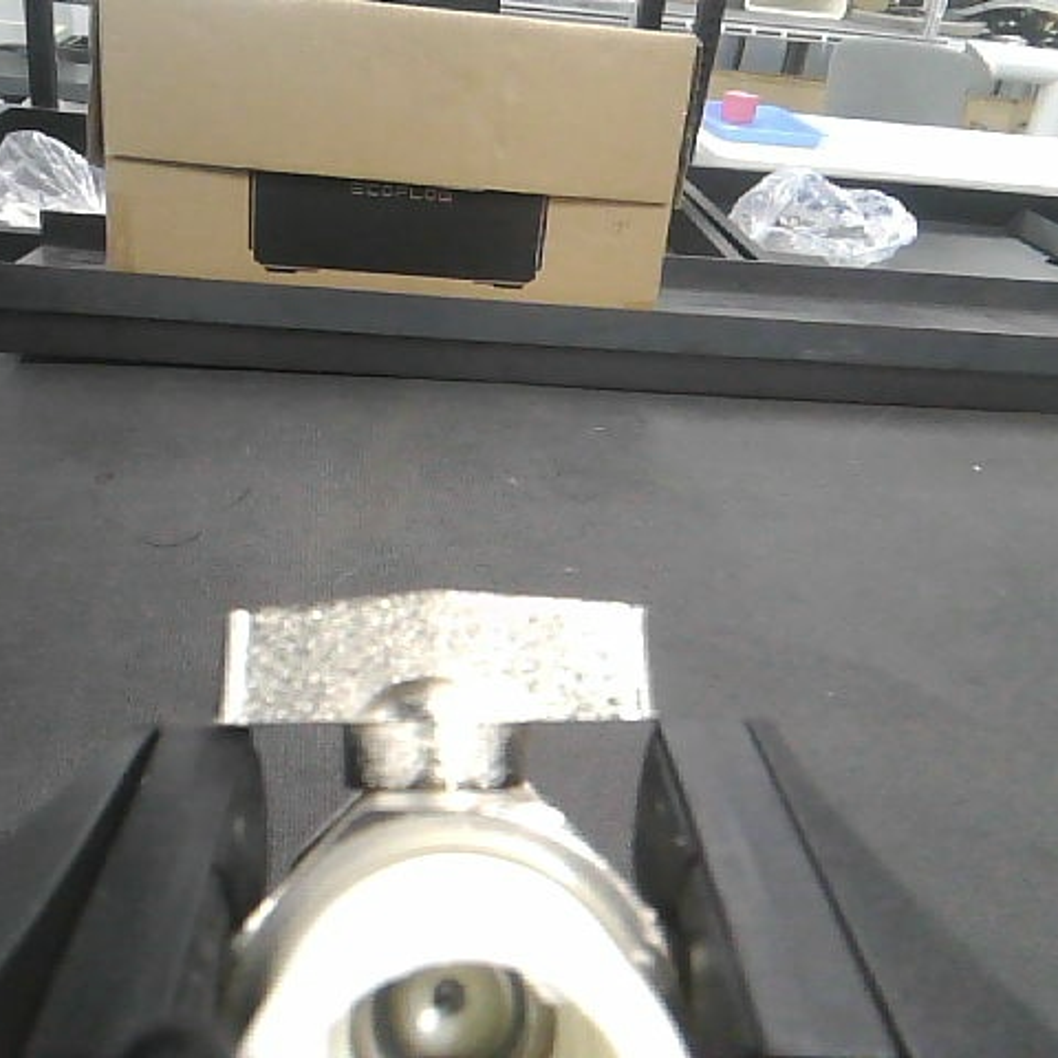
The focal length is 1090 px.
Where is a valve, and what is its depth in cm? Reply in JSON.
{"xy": [455, 913], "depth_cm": 8.5}
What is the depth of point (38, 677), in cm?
56.2
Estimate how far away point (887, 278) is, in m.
1.12
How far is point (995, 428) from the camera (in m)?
0.94
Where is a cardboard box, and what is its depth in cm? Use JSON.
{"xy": [395, 133], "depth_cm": 83.5}
